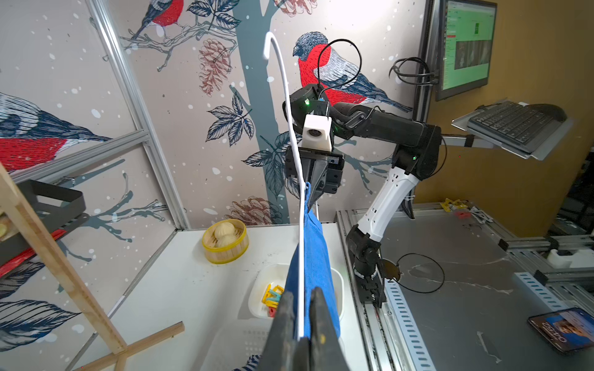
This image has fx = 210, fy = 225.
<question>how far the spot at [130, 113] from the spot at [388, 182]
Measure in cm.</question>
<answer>91 centimeters</answer>
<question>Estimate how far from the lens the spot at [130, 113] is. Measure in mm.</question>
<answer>761 millimeters</answer>
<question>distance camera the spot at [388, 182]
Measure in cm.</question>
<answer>56 centimeters</answer>
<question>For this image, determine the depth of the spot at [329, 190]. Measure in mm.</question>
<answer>370 millimeters</answer>
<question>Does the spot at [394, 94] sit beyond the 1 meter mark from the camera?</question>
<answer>No</answer>
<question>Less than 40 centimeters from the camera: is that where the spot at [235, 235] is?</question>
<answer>No</answer>
